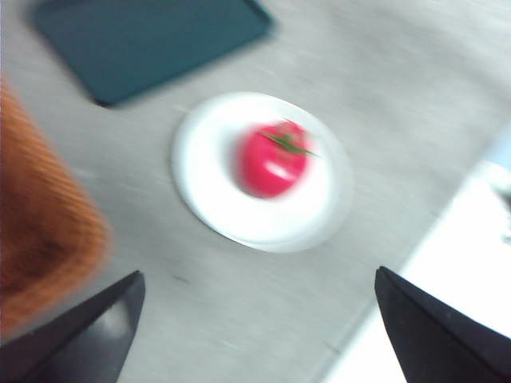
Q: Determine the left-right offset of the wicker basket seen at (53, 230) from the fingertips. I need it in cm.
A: left 16.4
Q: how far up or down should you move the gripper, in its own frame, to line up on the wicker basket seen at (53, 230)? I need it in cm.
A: down 5.8
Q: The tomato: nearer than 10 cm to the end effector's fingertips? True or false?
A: false
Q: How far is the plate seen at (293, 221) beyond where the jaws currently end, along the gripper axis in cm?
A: 24.5
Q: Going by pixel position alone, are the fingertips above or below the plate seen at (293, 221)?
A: below
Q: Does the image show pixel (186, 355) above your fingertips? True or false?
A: false
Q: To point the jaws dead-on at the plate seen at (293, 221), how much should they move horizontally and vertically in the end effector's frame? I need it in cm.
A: right 3.3 / down 9.3
